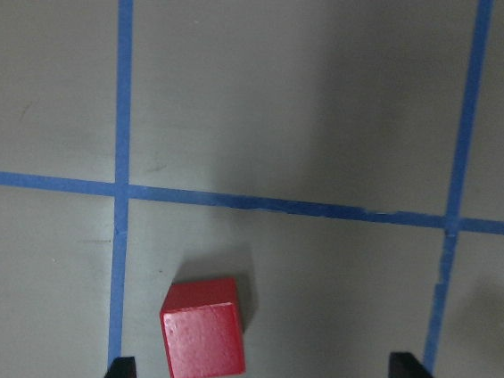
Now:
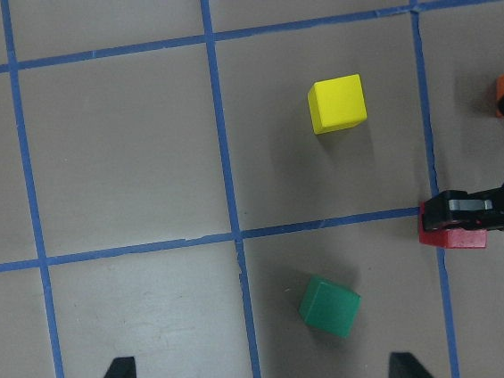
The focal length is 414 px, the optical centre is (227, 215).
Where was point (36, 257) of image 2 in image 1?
[111, 179]
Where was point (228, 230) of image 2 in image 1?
[441, 212]
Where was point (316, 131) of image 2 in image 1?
out of view
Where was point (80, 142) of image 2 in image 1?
out of view
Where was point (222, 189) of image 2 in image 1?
[455, 140]
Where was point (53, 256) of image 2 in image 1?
[140, 184]
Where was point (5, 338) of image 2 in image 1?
[37, 295]
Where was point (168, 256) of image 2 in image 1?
[330, 229]
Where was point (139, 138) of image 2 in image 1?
[341, 12]
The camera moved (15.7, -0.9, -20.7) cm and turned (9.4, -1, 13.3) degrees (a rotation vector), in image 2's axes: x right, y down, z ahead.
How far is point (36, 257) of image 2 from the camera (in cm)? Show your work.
Same point in image 1: (111, 179)
Lens distortion: small
With the camera's turn undone = (111, 179) rotated by (-9.4, 1, -13.3) degrees = (121, 273)
Parallax in x = 121 - 36 = 85 px
Pixels from centre = 121 - 227 = -106 px
Depth = (focal length * move right - pixels from centre * move ahead) / parallax = (414 * 15.7 - (-106) * (-20.7)) / 85 = (6499.8 - 2194.2) / 85 = 4305.6 / 85 = 50.7 cm
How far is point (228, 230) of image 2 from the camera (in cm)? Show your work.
Same point in image 1: (441, 212)
Lens distortion: small
With the camera's turn undone = (441, 212) rotated by (-9.4, 1, -13.3) degrees = (452, 229)
Parallax in x = 452 - 228 = 224 px
Pixels from centre = 452 - 227 = 225 px
Depth = (focal length * move right - pixels from centre * move ahead) / parallax = (414 * 15.7 - 225 * (-20.7)) / 224 = (6499.8 - (-4657.5)) / 224 = 11157.3 / 224 = 49.8 cm
